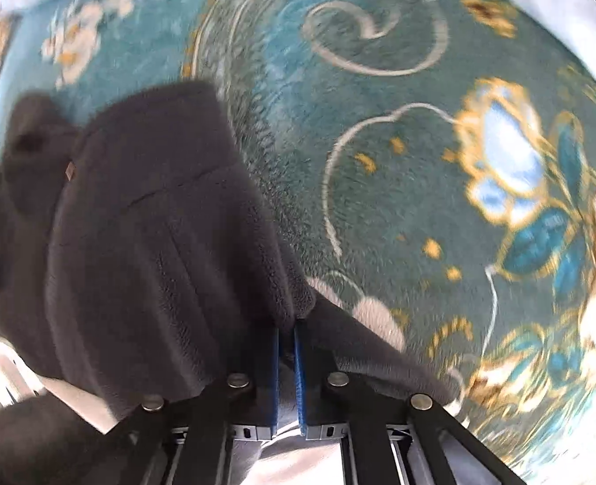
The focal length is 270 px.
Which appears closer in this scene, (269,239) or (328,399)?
(328,399)

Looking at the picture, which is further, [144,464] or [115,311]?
[115,311]

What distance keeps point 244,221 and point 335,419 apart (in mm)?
81

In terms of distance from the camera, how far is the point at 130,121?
0.359ft

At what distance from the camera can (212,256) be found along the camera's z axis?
4.36 inches

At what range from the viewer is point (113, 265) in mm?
114

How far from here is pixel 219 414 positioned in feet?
0.200

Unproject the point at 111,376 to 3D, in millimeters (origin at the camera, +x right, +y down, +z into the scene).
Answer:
(-112, 80, 120)

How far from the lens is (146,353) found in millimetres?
115

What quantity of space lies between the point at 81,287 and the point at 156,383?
7.2cm

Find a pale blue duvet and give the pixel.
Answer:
(556, 2)

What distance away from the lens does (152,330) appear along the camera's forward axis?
114 mm

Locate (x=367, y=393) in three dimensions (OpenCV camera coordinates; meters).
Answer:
(0.022, 0.045, 0.070)

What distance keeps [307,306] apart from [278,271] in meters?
0.020

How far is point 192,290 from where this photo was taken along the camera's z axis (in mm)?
112

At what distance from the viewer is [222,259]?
0.363 ft

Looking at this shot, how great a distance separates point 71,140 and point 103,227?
0.270ft

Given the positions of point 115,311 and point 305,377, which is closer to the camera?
point 305,377
